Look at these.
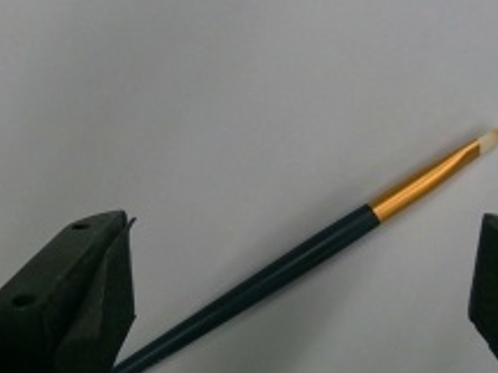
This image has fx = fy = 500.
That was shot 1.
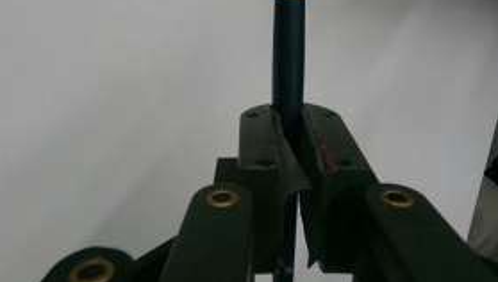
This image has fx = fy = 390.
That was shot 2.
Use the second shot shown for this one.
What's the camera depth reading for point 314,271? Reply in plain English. Maybe 17.8 centimetres.
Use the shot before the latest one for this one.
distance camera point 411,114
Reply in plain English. I'd estimate 15.1 centimetres.
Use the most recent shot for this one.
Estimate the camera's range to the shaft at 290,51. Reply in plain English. Maybe 8.7 centimetres.
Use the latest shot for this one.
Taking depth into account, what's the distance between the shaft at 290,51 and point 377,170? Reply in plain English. About 14.0 centimetres.
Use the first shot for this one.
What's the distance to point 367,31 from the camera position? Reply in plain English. 15.2 centimetres from the camera.
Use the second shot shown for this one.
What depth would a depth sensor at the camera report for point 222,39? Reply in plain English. Somewhere near 22.1 centimetres.
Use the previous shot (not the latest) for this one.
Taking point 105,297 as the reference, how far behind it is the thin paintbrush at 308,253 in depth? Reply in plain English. 6.2 centimetres, approximately.
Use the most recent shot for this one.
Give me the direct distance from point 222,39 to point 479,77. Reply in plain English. My estimate is 17.3 centimetres.
